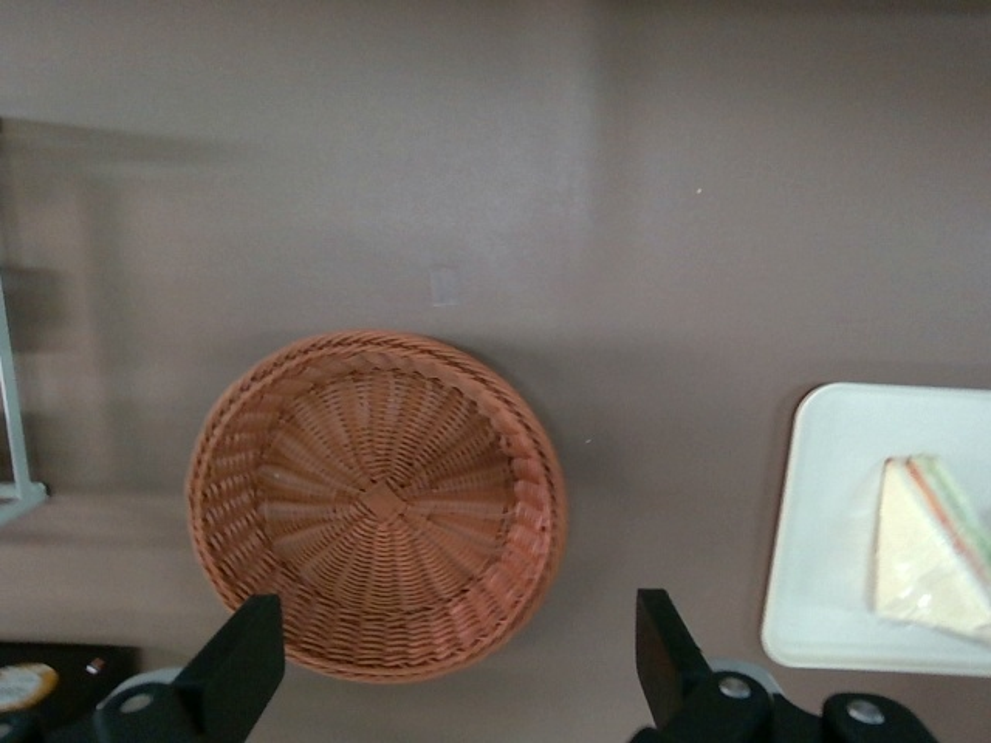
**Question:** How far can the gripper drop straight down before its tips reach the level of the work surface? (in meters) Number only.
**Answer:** 0.349

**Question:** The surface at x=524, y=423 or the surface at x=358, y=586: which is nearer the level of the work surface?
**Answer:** surface at x=358, y=586

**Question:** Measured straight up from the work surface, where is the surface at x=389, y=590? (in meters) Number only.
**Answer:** 0.016

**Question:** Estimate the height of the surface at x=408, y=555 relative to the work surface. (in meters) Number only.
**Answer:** 0.016

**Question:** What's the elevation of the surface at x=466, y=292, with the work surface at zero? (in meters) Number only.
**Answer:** 0.000

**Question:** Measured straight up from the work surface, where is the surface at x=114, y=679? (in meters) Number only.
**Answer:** 0.018

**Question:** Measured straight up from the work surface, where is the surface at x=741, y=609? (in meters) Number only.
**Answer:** 0.000

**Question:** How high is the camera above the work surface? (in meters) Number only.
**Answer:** 0.501

